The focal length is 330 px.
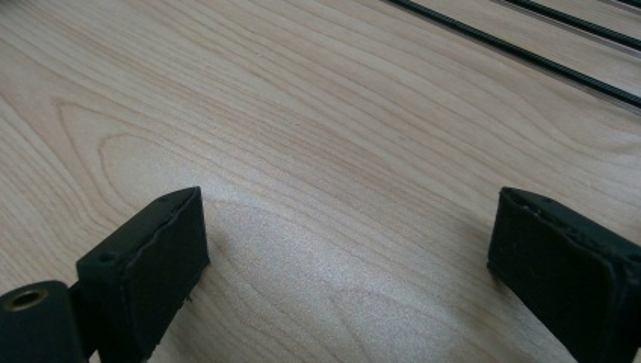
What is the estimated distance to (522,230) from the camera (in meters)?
0.07

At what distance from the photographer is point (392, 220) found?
10.5 cm

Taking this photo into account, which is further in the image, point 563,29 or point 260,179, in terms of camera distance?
point 563,29

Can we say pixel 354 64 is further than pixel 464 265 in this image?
Yes

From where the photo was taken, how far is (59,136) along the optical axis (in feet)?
0.40

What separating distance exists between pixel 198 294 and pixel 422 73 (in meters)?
0.12

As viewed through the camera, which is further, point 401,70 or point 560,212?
point 401,70

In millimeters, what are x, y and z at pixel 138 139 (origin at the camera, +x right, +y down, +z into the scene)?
(-68, -15, 122)

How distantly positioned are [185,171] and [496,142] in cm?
11.2

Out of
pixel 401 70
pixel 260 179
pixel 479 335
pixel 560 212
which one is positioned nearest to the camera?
pixel 560 212

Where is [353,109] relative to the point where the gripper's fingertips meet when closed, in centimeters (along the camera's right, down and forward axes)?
(0.4, -3.4, 1.4)

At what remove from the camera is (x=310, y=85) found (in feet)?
0.44

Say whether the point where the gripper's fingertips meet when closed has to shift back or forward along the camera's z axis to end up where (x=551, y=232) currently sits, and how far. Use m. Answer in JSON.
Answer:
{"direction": "back", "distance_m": 0.047}

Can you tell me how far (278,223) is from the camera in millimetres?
106

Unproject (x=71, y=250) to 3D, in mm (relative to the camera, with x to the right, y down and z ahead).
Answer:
(-78, 22, 102)

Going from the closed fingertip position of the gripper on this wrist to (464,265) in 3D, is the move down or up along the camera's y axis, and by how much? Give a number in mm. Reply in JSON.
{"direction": "down", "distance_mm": 19}

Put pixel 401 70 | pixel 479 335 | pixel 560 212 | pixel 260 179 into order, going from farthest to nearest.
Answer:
1. pixel 401 70
2. pixel 260 179
3. pixel 479 335
4. pixel 560 212

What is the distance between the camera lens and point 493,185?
0.11 metres

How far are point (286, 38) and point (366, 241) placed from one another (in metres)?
0.10

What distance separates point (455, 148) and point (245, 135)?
0.251 feet

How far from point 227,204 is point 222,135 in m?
0.03

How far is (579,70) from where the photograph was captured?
5.31 inches

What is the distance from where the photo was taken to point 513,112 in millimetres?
125

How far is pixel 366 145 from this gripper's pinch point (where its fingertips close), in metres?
0.02

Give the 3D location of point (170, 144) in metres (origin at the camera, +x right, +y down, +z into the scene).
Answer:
(-0.055, -0.014, 0.121)

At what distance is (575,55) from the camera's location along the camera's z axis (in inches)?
5.47
